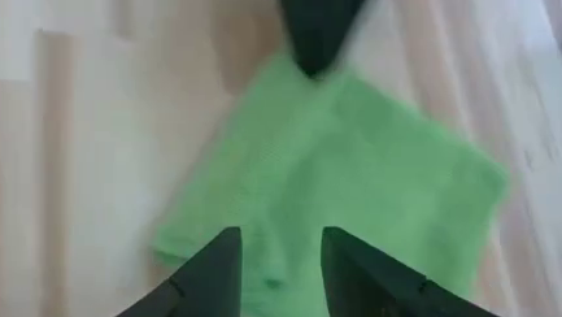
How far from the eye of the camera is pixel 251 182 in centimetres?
21.1

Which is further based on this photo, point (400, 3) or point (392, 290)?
point (400, 3)

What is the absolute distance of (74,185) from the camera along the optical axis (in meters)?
0.173

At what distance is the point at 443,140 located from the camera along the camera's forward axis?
281mm

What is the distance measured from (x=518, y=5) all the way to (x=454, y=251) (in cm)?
23.4

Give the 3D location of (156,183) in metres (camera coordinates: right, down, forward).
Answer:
(-0.058, 0.012, 0.190)

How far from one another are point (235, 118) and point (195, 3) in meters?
0.068

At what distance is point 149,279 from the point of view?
0.177m

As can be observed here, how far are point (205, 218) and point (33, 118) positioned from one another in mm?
88

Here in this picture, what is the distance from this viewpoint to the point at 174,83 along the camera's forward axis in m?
0.208

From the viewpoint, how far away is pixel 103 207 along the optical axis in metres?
0.176

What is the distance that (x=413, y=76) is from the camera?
0.950ft

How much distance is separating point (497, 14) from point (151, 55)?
28.5 centimetres

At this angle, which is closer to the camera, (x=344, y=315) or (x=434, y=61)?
(x=344, y=315)

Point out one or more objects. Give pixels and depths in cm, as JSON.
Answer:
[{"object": "towel", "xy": [345, 199], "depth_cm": 23.3}]

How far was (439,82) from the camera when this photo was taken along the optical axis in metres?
0.299

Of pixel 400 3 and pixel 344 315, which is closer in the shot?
pixel 344 315

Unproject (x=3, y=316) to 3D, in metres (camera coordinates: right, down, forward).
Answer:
(-0.106, 0.060, 0.148)
